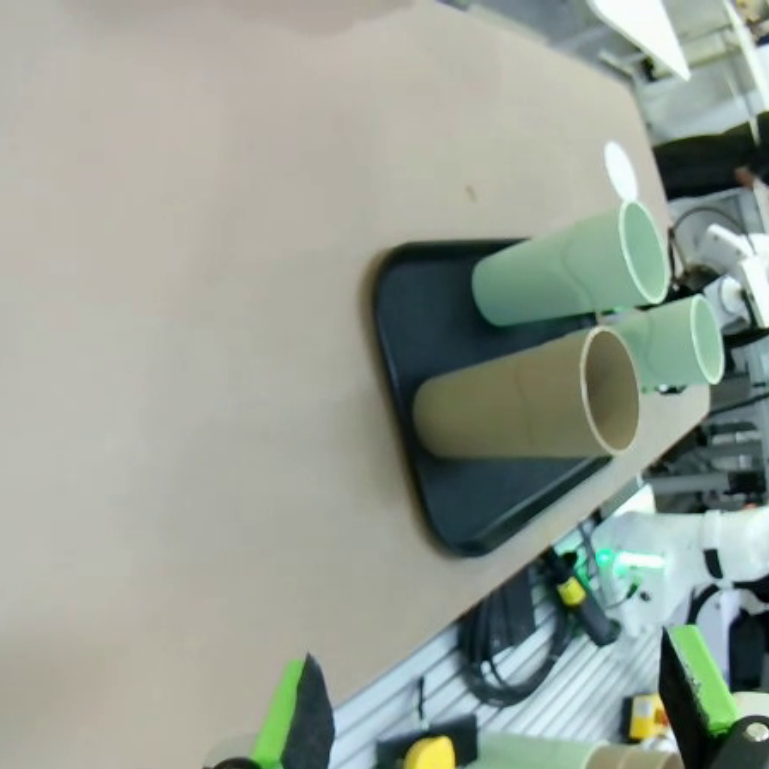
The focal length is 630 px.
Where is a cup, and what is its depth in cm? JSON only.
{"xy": [605, 265], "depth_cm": 45.4}
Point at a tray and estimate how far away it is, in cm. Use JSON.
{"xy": [433, 330], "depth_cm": 51.6}
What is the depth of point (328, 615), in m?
0.407
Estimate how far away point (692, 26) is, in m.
3.144
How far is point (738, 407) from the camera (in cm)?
225.5
